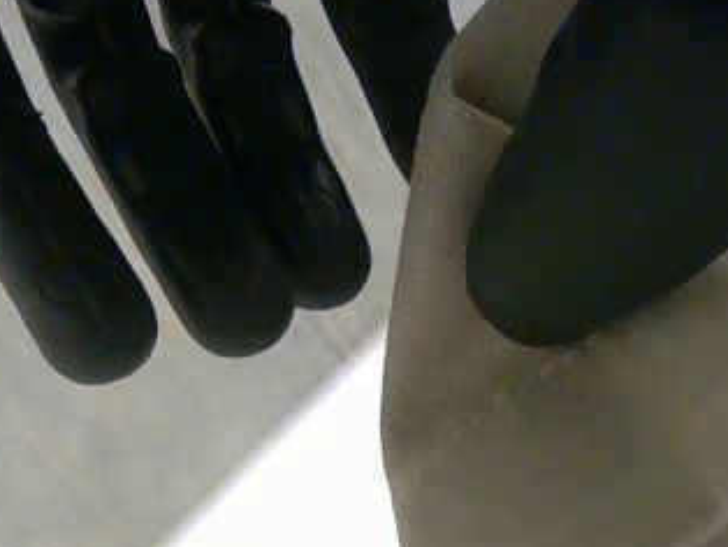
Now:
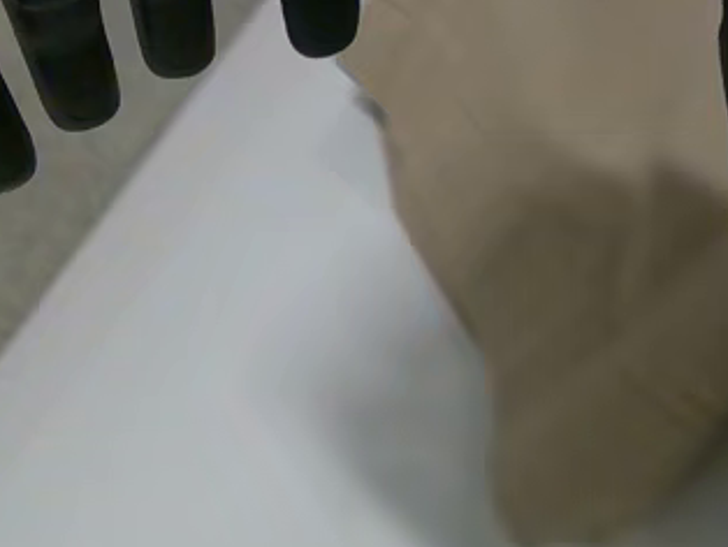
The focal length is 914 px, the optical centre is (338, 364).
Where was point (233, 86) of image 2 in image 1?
[282, 475]
